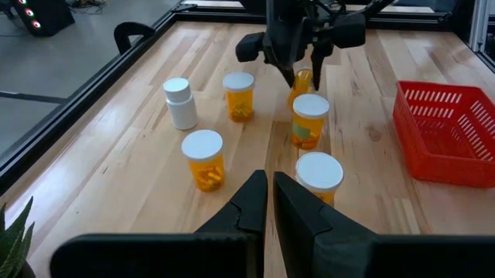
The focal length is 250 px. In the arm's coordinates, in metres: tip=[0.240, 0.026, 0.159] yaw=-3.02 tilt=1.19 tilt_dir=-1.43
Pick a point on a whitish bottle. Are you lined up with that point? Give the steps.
Whitish bottle: pixel (182, 102)
Spot straight below the gripper: below the image
Offset right in the image ≈ -0.111 m
Offset up in the image ≈ 0.231 m
Image right, in the arm's axes = (cos(yaw), sin(yaw)) = (cos(-3.02), sin(-3.02)) = (-0.993, -0.121)
Image up, in the arm's axes = (-sin(yaw), cos(yaw)) = (0.121, -0.993)
Move = offset right * image right + offset up * image up = -0.111 * (-0.993, -0.121) + 0.231 * (0.121, -0.993) = (0.138, -0.216) m
New position = tip + move = (0.240, 0.026) + (0.138, -0.216) = (0.378, -0.190) m
Distance to move = sqrt(0.138^2 + (-0.216)^2) = 0.256 m
Lined up (within 0.02 m)? 0.256 >= 0.02, so no
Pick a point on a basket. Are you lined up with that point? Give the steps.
Basket: pixel (448, 131)
Spot straight below the gripper: below the image
Offset right in the image ≈ 0.279 m
Offset up in the image ≈ 0.215 m
Image right, in the arm's axes = (cos(yaw), sin(yaw)) = (cos(-3.02), sin(-3.02)) = (-0.993, -0.121)
Image up, in the arm's axes = (-sin(yaw), cos(yaw)) = (0.121, -0.993)
Move = offset right * image right + offset up * image up = 0.279 * (-0.993, -0.121) + 0.215 * (0.121, -0.993) = (-0.251, -0.247) m
New position = tip + move = (0.240, 0.026) + (-0.251, -0.247) = (-0.011, -0.221) m
Distance to move = sqrt((-0.251)^2 + (-0.247)^2) = 0.352 m
Lined up (within 0.02 m)? 0.352 >= 0.02, so no
